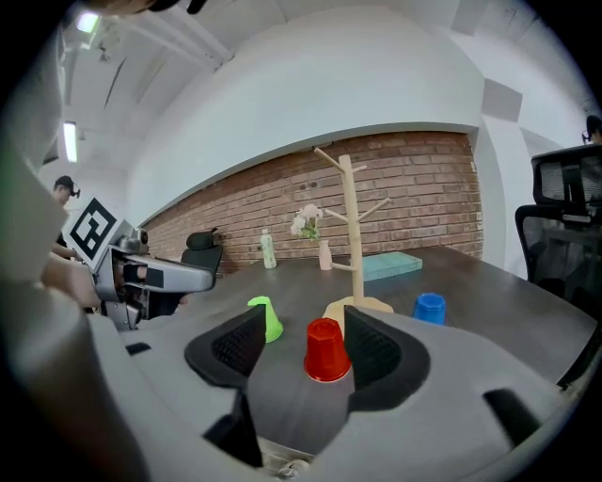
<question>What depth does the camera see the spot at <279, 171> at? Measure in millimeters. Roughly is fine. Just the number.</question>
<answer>889</answer>
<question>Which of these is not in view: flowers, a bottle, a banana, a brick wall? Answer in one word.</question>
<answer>Banana</answer>
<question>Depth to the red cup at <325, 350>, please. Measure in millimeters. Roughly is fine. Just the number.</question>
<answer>157</answer>
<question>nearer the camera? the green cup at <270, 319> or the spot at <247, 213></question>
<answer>green cup at <270, 319></answer>
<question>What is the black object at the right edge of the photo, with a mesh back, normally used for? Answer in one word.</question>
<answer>Sitting</answer>
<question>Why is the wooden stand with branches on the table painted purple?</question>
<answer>The wooden stand isn't purple; it is a light natural wood colour.</answer>
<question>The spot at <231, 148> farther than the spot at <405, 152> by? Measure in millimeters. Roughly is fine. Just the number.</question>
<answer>201</answer>
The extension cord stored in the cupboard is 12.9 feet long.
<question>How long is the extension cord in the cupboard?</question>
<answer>12.9 feet</answer>
